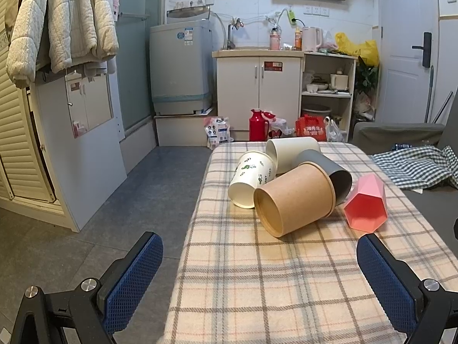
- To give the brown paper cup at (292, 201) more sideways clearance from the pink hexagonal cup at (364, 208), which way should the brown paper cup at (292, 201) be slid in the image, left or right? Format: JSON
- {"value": "left"}
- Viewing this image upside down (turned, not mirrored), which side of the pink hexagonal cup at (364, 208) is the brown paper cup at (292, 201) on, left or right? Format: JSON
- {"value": "right"}
